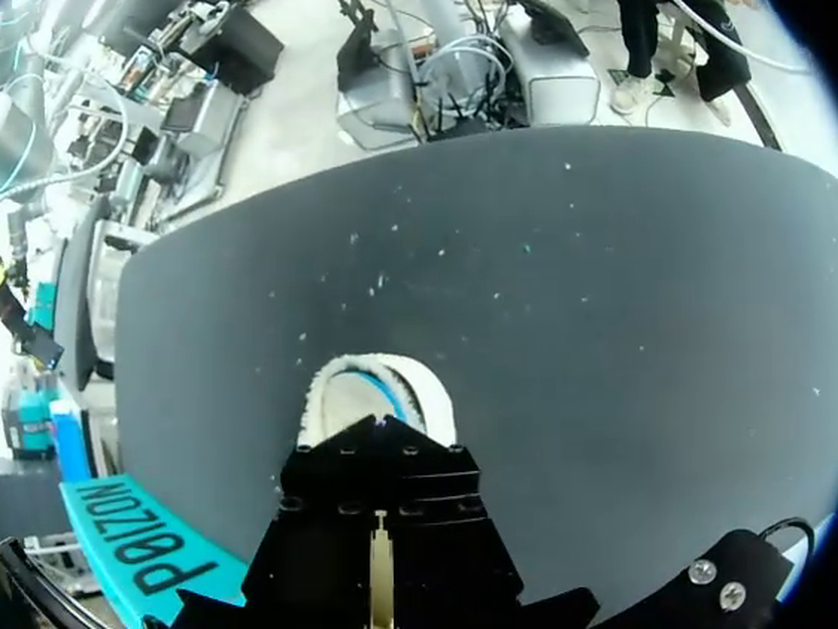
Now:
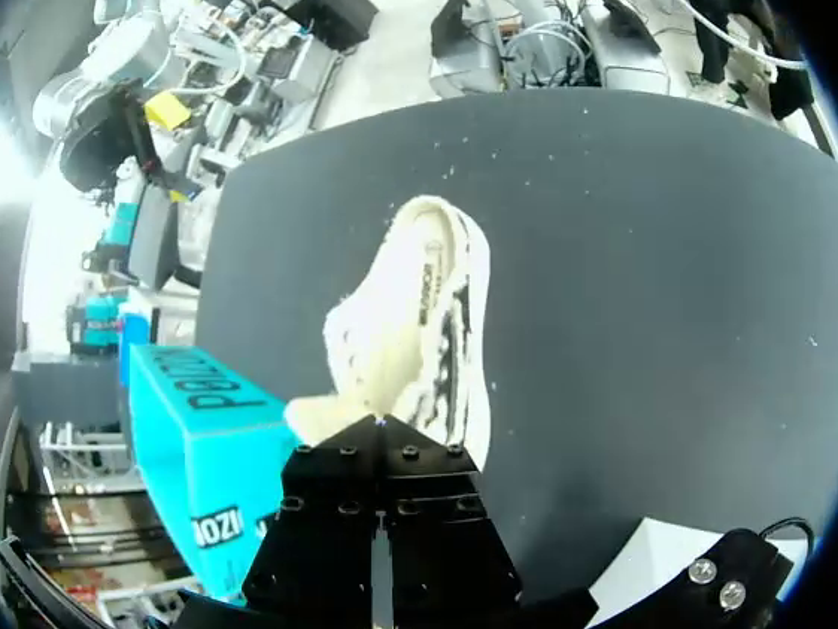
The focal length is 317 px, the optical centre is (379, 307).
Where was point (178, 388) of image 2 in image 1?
[119, 559]
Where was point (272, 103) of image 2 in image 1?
[179, 159]
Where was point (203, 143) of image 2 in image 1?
[107, 218]
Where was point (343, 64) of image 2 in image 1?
[249, 109]
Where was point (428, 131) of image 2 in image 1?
[342, 218]
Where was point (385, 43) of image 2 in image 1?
[291, 81]
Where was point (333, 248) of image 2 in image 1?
[240, 395]
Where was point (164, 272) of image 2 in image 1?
[84, 370]
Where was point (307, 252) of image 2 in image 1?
[212, 395]
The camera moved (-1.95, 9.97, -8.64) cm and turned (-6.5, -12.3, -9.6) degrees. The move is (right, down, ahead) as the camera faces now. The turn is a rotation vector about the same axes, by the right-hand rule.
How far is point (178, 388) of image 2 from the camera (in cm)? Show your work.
Match in image 1: (119, 559)
Lens distortion: too large to triangulate
Depth ≈ 33.7 cm
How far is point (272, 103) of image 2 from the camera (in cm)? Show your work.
Match in image 1: (179, 159)
Lens distortion: too large to triangulate
Depth ≈ 184.1 cm
